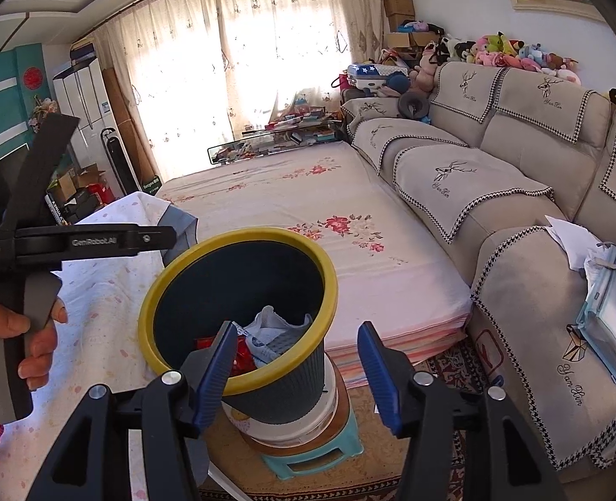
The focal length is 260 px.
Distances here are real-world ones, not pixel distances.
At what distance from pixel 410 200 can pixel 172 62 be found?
2.57 meters

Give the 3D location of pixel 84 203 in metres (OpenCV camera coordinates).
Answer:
(-1.818, -0.417, 1.539)

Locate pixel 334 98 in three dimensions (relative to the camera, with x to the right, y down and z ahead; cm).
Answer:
(28.1, -155.2, 235.2)

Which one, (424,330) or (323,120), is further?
(323,120)

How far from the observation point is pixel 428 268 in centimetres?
88.0

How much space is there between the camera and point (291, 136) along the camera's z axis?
88.49 inches

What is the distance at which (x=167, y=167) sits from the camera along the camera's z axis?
8.155ft

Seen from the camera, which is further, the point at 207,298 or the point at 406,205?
the point at 406,205

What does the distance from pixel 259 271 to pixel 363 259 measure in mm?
661

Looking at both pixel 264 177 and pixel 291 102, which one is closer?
pixel 264 177

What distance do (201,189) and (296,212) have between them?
961mm

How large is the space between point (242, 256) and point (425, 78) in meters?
2.10

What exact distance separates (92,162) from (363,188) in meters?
2.42

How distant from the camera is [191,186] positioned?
196.4cm

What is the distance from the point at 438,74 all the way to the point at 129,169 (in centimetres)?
274.9

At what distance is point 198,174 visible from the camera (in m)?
2.21

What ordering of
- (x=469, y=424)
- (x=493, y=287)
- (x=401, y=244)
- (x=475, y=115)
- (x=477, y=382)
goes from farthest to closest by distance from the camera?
(x=475, y=115)
(x=401, y=244)
(x=477, y=382)
(x=493, y=287)
(x=469, y=424)

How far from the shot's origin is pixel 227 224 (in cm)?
135.3

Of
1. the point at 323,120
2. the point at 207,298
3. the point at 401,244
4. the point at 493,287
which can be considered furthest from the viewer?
the point at 323,120

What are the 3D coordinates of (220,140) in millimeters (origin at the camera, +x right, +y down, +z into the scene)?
(-905, -1165, 2475)

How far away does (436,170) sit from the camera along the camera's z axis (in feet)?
2.98

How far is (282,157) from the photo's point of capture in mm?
2090

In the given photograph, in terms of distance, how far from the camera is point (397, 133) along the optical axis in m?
1.31
